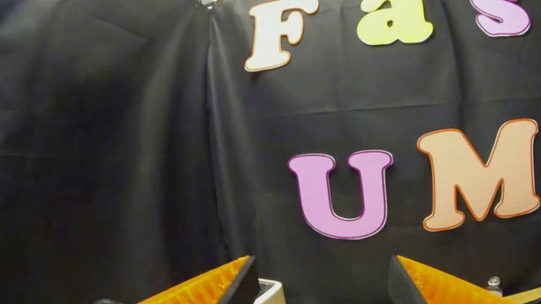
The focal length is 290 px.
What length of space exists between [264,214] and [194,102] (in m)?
0.553

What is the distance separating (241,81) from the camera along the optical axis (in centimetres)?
106.7

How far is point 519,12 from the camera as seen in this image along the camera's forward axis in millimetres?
556

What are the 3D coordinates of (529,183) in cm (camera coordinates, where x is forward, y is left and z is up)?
(53.2, -69.8, -11.9)

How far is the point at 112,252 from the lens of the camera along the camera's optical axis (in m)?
0.609

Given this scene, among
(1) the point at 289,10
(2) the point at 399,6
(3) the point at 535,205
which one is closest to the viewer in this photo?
(3) the point at 535,205

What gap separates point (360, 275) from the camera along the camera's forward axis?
0.800 meters

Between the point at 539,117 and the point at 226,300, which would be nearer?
the point at 226,300

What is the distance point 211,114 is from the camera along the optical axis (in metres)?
1.119

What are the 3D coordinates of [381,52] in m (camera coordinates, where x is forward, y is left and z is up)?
(0.812, -0.352, 0.368)

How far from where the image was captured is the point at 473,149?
624 mm

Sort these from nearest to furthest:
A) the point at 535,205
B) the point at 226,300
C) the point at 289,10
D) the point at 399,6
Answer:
the point at 226,300, the point at 535,205, the point at 399,6, the point at 289,10

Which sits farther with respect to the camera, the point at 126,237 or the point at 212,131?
the point at 212,131

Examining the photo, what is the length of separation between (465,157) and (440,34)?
0.459 m

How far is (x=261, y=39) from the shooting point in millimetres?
1062

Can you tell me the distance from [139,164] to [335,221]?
2.036 ft

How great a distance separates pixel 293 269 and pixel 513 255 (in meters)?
0.728

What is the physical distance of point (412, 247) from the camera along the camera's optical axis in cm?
71.7

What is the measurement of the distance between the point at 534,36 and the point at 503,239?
0.752m

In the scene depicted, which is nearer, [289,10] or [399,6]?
[399,6]

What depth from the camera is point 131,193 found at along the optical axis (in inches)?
28.30

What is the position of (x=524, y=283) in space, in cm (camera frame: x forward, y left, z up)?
(53.8, -77.9, -52.4)

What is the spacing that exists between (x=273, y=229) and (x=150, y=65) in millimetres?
760
